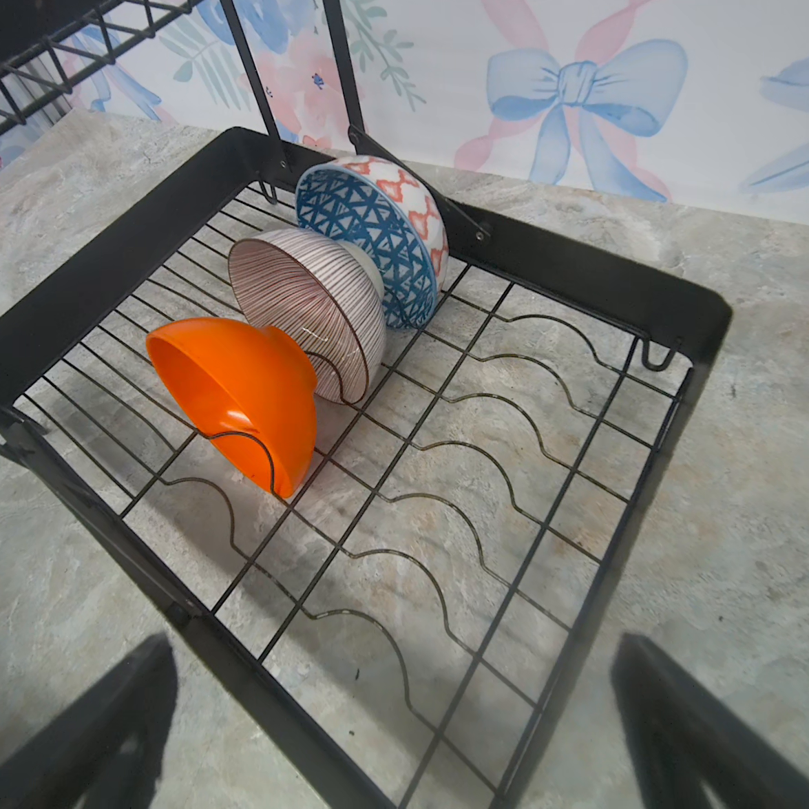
Image vertical correction to aim the gripper at the blue patterned bowl at (359, 199) ... Up
the blue patterned bowl at (359, 199) lateral side relative to the gripper ... Left
end effector approach offset of the black dish rack at (566, 345) ... 23.3 centimetres
left/right shift for the black dish rack at (566, 345) ... Right 11.9 centimetres
side shift to align with the orange bowl at (235, 371) ... Left 7.3 centimetres
gripper approach distance the orange bowl at (235, 371) ... 13.9 centimetres
forward distance from fingertips along the approach axis to the blue patterned bowl at (359, 199) ... 23.0 centimetres
